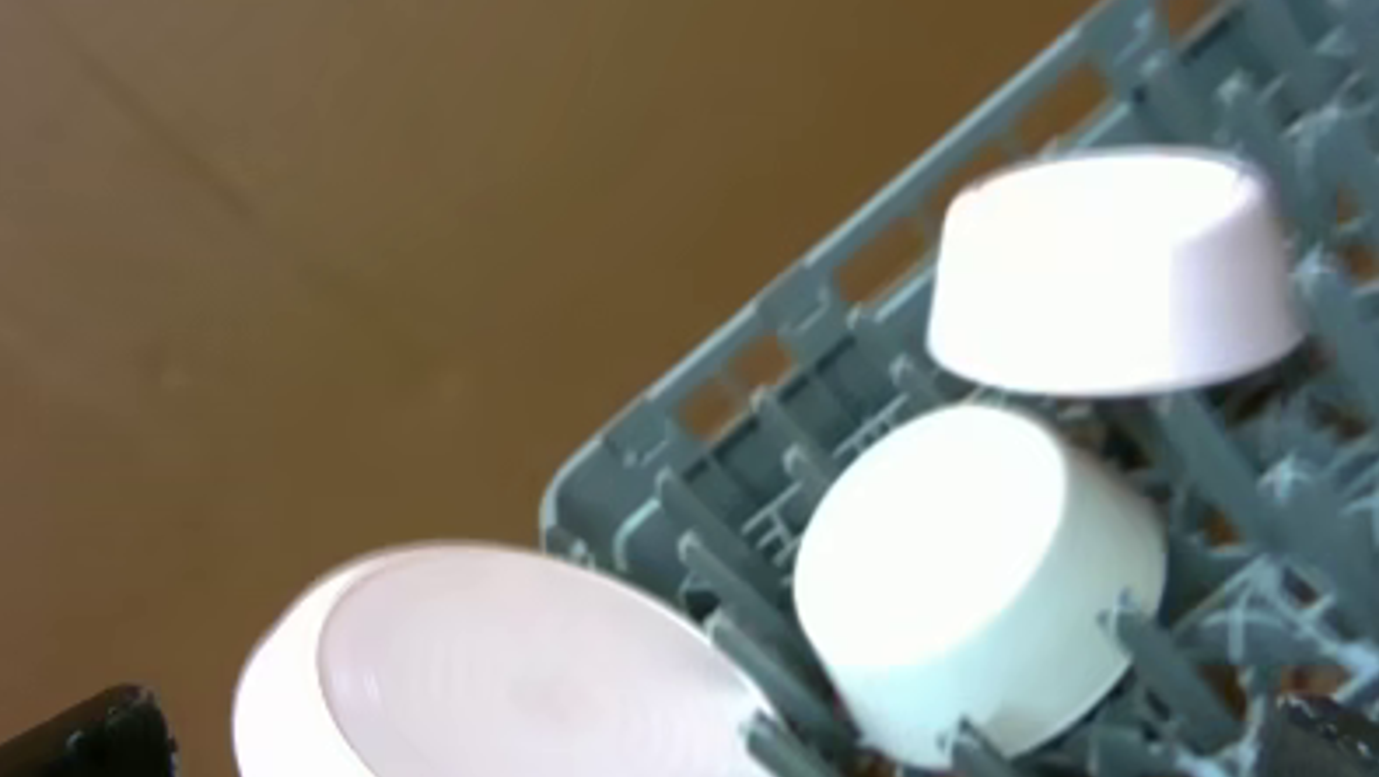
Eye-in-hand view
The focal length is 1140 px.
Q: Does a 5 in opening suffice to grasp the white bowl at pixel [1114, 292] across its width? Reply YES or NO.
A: YES.
